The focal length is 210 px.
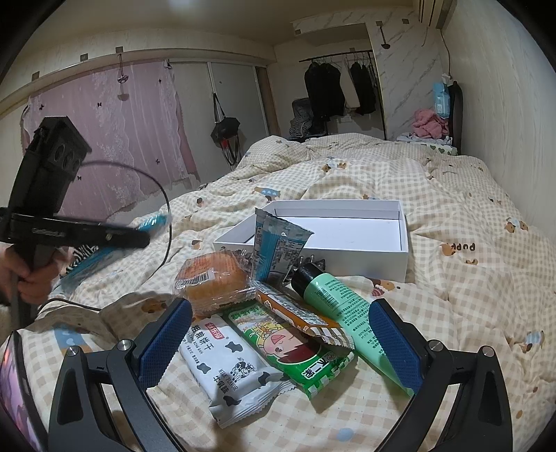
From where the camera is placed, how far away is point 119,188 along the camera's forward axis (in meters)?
1.218

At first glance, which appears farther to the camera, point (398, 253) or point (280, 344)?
point (398, 253)

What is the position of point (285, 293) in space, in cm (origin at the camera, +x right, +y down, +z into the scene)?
(0.4, 4.9, 18.2)

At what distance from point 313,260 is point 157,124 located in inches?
70.92

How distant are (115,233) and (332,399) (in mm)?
203

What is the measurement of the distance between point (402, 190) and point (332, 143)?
932 mm

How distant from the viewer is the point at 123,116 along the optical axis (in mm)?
1090

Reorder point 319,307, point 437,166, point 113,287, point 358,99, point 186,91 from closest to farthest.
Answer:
point 319,307
point 113,287
point 437,166
point 186,91
point 358,99

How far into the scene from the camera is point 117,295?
25.2cm

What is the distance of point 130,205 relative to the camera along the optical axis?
1330 mm

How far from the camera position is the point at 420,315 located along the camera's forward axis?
0.525 feet

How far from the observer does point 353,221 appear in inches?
14.78

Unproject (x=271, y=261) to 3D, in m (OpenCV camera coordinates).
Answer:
(-0.007, 0.020, 0.170)

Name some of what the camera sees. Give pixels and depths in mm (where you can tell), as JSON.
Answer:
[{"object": "black cable", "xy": [170, 226]}, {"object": "white milk biscuit packet", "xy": [229, 369], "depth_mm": 121}, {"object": "checked quilt", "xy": [434, 216], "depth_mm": 290}, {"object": "wrapped bun", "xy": [212, 278], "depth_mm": 164}, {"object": "orange packet", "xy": [295, 311], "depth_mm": 143}, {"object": "blue-grey packet", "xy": [275, 247], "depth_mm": 158}]

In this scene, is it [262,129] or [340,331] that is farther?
[262,129]

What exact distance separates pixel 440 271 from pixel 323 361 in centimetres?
20.4

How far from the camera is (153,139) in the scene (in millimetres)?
1375

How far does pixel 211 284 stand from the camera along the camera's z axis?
0.160 meters
